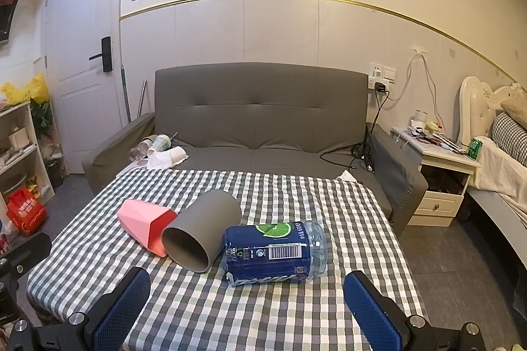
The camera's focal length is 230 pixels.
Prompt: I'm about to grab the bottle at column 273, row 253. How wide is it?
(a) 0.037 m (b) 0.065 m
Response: b

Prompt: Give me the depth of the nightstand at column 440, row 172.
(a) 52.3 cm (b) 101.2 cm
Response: b

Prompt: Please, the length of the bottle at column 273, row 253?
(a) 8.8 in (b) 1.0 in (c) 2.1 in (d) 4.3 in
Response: d

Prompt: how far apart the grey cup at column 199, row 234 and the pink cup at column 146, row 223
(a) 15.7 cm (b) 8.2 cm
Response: b

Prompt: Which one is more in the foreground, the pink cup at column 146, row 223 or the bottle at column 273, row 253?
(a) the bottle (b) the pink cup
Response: a

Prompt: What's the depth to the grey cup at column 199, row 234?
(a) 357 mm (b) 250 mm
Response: b

